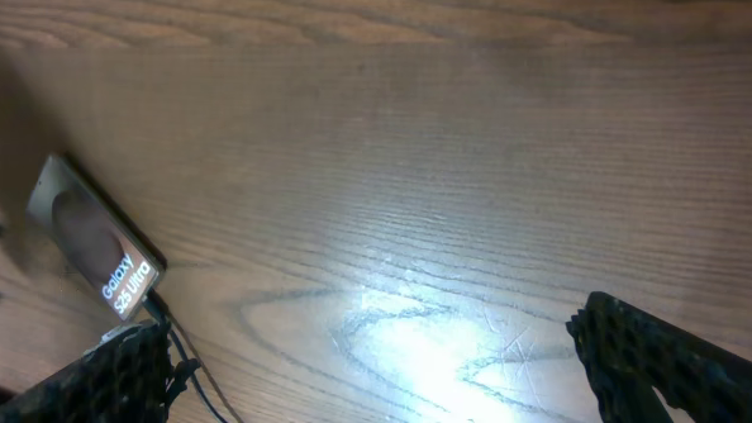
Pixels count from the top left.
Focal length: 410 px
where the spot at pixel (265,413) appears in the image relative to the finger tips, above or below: below
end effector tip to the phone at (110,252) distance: 0.364m
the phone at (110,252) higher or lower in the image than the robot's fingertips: higher
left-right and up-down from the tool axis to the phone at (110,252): 0.230m to the left, 0.135m down
